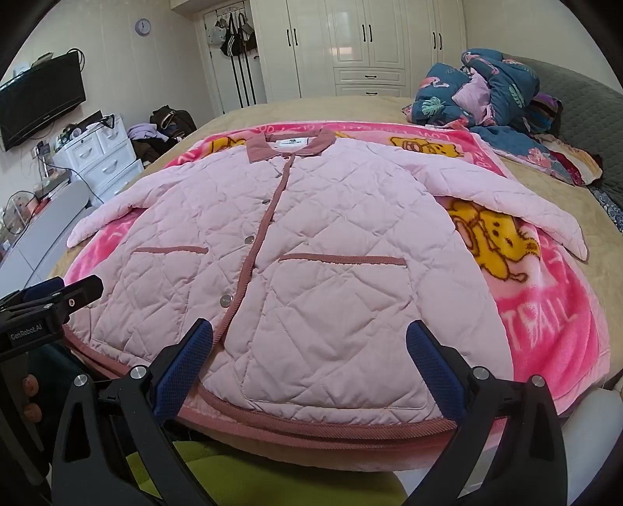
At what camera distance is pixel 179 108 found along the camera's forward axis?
215.1 centimetres

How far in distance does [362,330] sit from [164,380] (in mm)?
161

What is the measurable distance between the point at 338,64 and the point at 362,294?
107.69 inches

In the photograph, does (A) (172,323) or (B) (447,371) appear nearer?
(B) (447,371)

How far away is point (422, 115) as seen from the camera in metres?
0.754

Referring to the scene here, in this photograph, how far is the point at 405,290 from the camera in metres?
0.220

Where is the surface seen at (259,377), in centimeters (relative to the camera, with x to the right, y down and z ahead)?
(-4.1, 9.7, 17.1)

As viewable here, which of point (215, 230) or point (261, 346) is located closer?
point (261, 346)

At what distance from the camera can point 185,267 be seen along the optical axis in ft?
0.890

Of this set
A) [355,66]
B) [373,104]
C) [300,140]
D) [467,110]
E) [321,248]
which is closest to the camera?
[321,248]

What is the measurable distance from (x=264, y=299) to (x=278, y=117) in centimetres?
112.4

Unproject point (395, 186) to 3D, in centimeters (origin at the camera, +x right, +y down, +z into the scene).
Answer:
(13.8, -11.3, 36.2)

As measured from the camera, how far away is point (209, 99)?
273.6 cm

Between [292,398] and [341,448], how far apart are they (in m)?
0.059

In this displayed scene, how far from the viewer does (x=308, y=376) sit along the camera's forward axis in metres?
0.166

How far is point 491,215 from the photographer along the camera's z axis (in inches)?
12.69

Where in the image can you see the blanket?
(546,312)

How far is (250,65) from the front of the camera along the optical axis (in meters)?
2.412
